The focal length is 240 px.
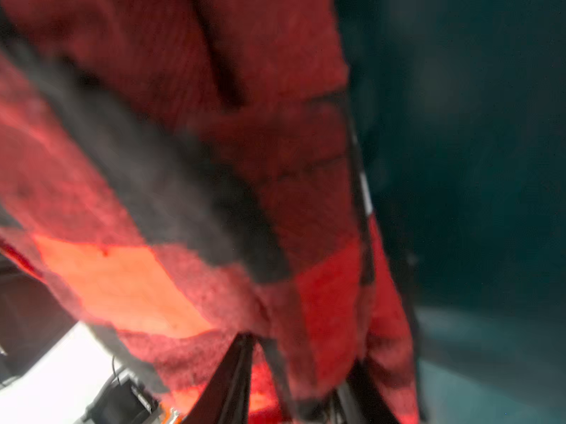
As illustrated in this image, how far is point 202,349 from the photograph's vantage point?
3.86 inches

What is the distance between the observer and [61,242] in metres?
0.08

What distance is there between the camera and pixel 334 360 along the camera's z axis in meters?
0.07

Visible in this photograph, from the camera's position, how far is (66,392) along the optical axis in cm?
62.1

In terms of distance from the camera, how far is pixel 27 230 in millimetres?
83

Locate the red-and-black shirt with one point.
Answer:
[159, 183]

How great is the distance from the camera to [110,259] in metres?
0.08

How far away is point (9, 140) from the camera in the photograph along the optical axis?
60mm

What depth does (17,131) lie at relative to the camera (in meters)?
0.06
